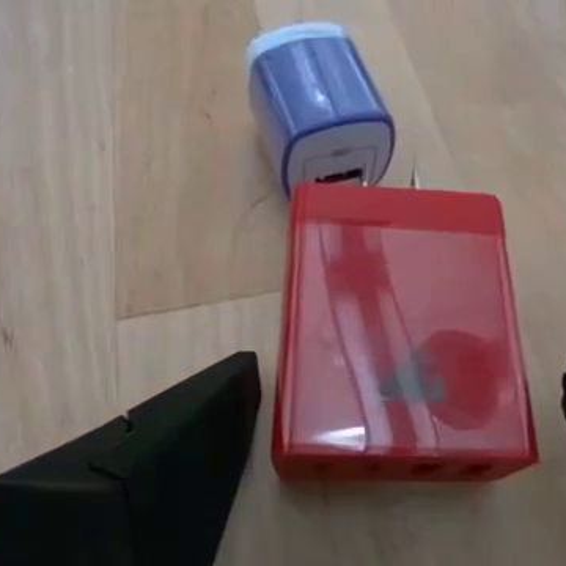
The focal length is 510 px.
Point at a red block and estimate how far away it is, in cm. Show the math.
Position in the image: (403, 400)
Edges: (283, 331), (517, 334)
Apparent span = √((517 - 283)² + (334 - 331)²) = 234 px
Actual span ≈ 4.2 cm
Distance = focal length · actual span / apparent span = 510 · 4.2 / 234 = 9.2 cm
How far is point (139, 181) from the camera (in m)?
0.14
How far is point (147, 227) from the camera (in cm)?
13.0
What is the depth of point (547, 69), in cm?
17.9
